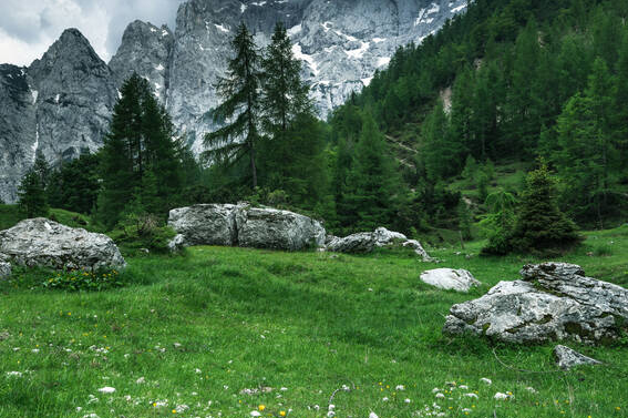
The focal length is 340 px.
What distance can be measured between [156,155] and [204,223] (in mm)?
20361

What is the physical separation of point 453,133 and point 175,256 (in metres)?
75.3

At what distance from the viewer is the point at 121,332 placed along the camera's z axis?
27.7 ft

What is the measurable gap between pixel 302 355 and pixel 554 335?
7195mm

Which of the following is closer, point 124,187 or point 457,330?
point 457,330

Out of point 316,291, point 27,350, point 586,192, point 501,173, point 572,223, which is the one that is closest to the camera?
point 27,350

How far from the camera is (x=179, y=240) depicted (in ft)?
62.7

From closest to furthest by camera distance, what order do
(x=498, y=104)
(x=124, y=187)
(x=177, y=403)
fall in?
(x=177, y=403) → (x=124, y=187) → (x=498, y=104)

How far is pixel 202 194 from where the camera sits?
34613 millimetres

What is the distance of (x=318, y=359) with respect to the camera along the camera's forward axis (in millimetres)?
8952

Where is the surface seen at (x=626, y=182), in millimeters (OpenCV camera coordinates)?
(38440, -3545, 46079)

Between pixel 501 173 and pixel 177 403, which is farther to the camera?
pixel 501 173

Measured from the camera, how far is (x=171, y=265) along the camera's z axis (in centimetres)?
1678

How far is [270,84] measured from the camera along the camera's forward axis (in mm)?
34957

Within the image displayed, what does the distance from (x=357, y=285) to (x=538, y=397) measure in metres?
10.4

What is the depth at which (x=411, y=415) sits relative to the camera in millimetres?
5777

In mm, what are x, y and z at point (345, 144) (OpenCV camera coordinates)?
(5906, -13182, 68278)

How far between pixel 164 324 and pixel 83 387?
4.90m

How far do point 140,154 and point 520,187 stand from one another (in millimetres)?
54512

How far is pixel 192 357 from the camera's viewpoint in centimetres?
781

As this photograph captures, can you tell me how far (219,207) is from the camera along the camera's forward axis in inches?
1024

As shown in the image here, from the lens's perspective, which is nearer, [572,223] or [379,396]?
[379,396]

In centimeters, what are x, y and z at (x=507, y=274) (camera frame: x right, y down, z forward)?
(1166, 390, 2222)
